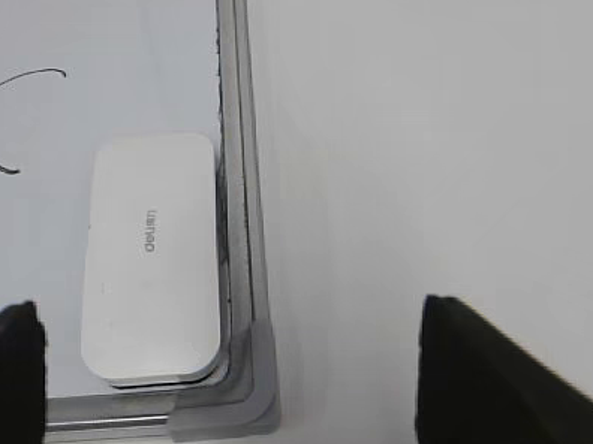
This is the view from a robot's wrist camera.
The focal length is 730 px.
The distance from the camera to the spot at pixel <132, 35> comes out to 18in.
The camera is separated from the spot at pixel <411, 331> by 14in.
The spot at pixel <132, 35> and the white table near <457, 88> are 8in apart.
In the comparison between the spot at pixel <193, 356> and the white table near <457, 88>, the closer to the camera is the spot at pixel <193, 356>.
Of the two, the spot at pixel <590, 293> and the spot at pixel <526, 71>, the farther is the spot at pixel <526, 71>.
From the look of it, the spot at pixel <542, 50> is 18in from the camera.
The distance from the camera to the spot at pixel <195, 124> comes out to 16in.
